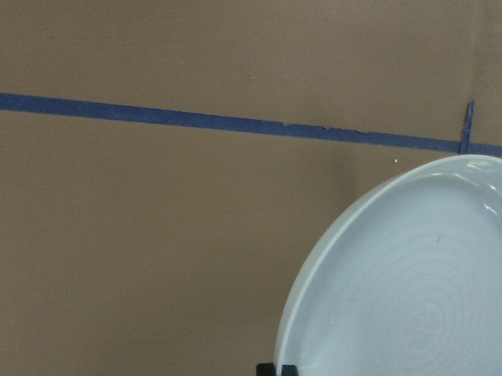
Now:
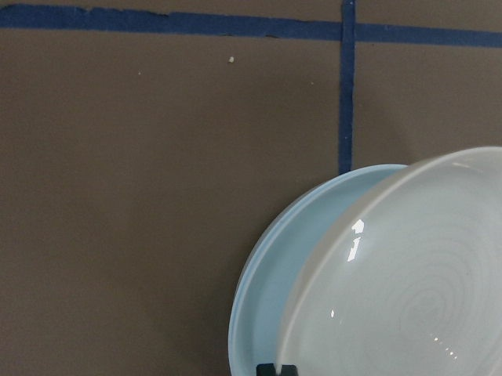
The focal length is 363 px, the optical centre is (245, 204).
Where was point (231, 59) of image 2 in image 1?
[396, 161]
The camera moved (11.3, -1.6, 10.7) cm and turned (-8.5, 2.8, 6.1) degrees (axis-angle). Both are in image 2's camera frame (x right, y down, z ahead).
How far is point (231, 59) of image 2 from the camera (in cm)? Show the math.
Same point in image 1: (396, 161)
Lens distortion: small
Corrected for the turn = (396, 161) rotated by (8.5, -2.8, -6.1) degrees = (372, 91)
Parallax in x = 372 - 231 = 141 px
Pixels from centre = 372 - 245 = 127 px
Depth = (focal length · move right - pixels from centre · move ahead) / parallax = (363 · 11.3 - 127 · 10.7) / 141 = (4101.9 - 1358.9) / 141 = 2743 / 141 = 19.5 cm
